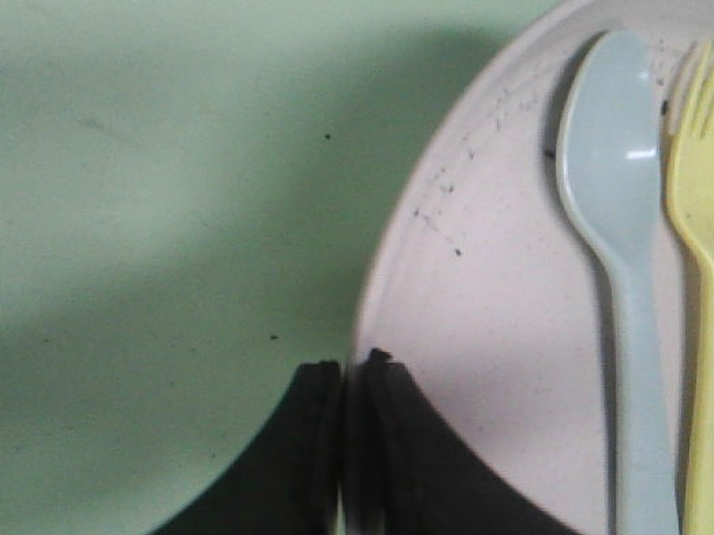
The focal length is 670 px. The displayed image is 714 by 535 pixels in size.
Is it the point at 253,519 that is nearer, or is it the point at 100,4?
the point at 253,519

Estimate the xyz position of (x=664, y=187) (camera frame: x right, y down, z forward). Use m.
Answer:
(0.089, -0.023, 0.195)

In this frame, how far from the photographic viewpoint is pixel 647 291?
0.187 m

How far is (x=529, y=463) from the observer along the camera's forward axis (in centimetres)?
17.5

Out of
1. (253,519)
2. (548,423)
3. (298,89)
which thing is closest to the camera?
(253,519)

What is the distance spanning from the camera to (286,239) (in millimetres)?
216

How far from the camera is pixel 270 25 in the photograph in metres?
0.225

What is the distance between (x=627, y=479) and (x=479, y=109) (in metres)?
0.111

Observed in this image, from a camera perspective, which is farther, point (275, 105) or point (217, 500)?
point (275, 105)

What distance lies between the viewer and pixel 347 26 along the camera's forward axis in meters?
0.236

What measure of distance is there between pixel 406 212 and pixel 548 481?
3.53 inches

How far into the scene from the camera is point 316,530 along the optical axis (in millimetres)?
76

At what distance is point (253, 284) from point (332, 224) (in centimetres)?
3.4

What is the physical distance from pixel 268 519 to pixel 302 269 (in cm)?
14.8

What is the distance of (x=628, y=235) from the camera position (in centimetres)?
18.4

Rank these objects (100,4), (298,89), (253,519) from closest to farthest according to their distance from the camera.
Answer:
(253,519) → (100,4) → (298,89)

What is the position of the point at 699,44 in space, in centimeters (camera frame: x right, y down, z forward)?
(9.3, -6.1, 18.3)

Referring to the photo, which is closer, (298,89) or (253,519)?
(253,519)

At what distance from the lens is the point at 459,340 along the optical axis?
0.523 ft

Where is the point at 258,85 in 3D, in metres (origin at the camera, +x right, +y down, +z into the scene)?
(-0.032, -0.060, 0.220)

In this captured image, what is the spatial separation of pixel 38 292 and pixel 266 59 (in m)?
0.103

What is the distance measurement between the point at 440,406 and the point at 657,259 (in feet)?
0.286

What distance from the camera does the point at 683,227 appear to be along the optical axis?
194 mm
